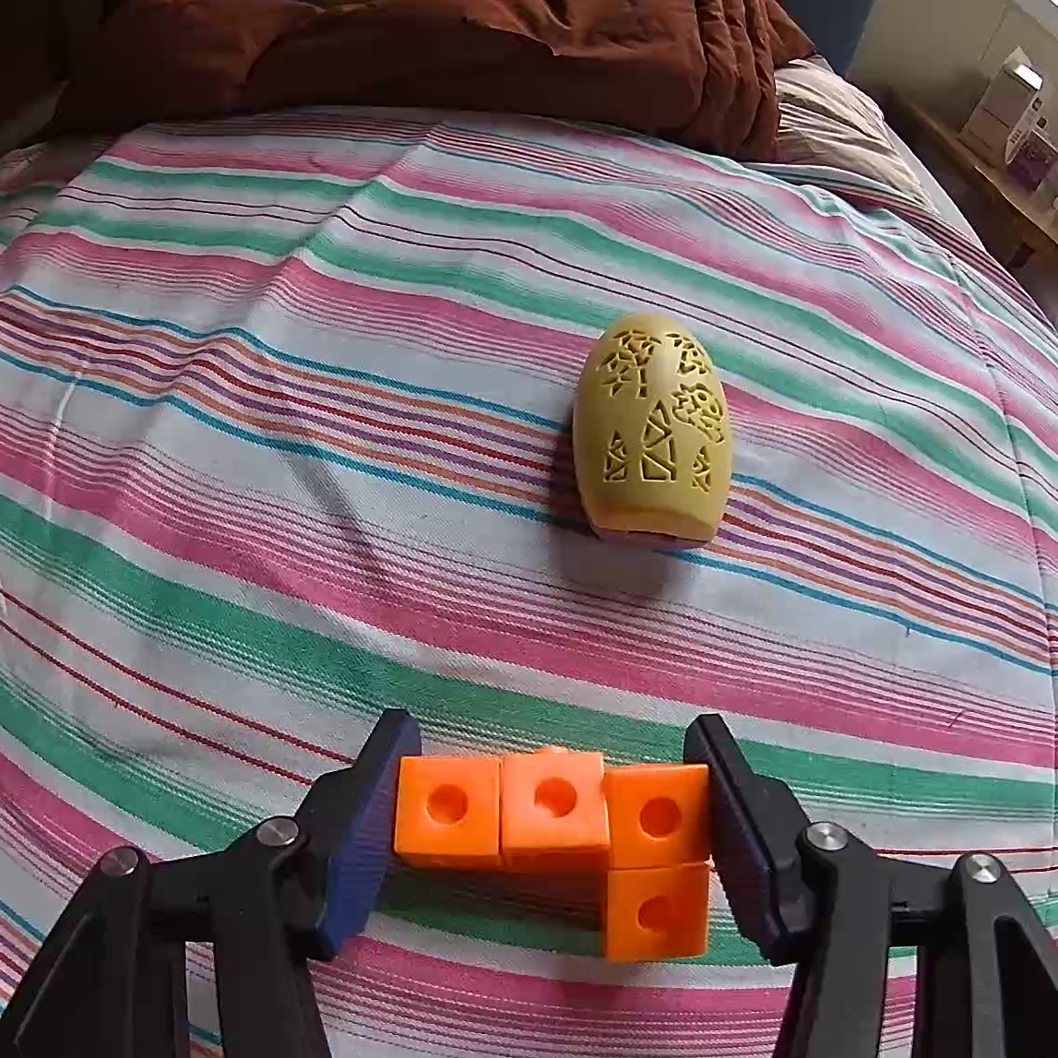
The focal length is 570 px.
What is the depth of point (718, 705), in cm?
13.5
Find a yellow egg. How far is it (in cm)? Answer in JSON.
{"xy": [653, 429], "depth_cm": 13.5}
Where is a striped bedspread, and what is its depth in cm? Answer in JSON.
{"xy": [238, 471], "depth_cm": 13.6}
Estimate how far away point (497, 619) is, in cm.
13.4
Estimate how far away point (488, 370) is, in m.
0.16
